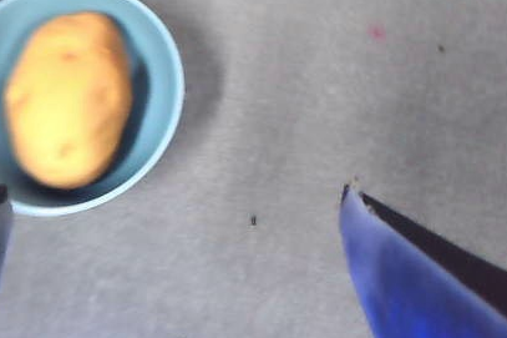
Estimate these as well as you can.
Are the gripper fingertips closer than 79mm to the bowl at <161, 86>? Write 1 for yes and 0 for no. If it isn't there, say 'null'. 0
